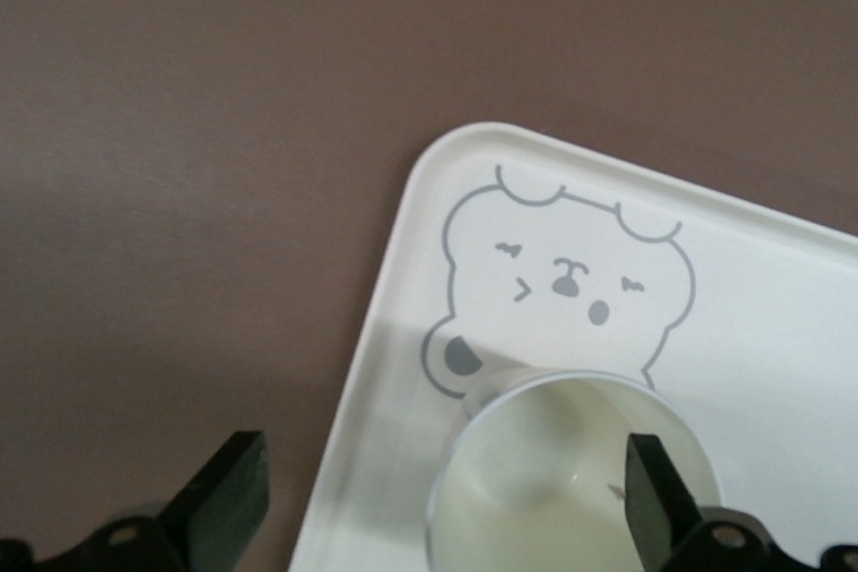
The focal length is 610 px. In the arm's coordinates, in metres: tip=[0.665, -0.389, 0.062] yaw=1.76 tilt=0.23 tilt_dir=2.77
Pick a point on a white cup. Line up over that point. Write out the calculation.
White cup: pixel (528, 525)
Spot straight below the gripper: (442, 448)
Error right in the picture ≈ 0.032 m
Error up in the picture ≈ -0.036 m
Picture right, in the arm's axes = (cos(yaw), sin(yaw)) = (cos(1.76), sin(1.76)) = (-0.188, 0.982)
Picture up, in the arm's axes = (-sin(yaw), cos(yaw)) = (-0.982, -0.188)
Move = error right * picture right + error up * picture up = 0.032 * (-0.188, 0.982) + (-0.036) * (-0.982, -0.188) = (0.029, 0.038) m
New position = tip + move = (0.665, -0.389) + (0.029, 0.038) = (0.694, -0.351) m
Length of the move = sqrt(0.029^2 + 0.038^2) = 0.048 m
Lined up to begin with (within 0.02 m)? 0.048 >= 0.02, so no
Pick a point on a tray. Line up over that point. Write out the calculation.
Tray: pixel (817, 352)
Spot straight below the gripper: (442, 448)
Error right in the picture ≈ 0.157 m
Error up in the picture ≈ 0.022 m
Picture right, in the arm's axes = (cos(yaw), sin(yaw)) = (cos(1.76), sin(1.76)) = (-0.188, 0.982)
Picture up, in the arm's axes = (-sin(yaw), cos(yaw)) = (-0.982, -0.188)
Move = error right * picture right + error up * picture up = 0.157 * (-0.188, 0.982) + 0.022 * (-0.982, -0.188) = (-0.051, 0.150) m
New position = tip + move = (0.665, -0.389) + (-0.051, 0.150) = (0.614, -0.239) m
Length of the move = sqrt((-0.051)^2 + 0.150^2) = 0.158 m
Lined up to begin with (within 0.02 m)? 0.158 >= 0.02, so no
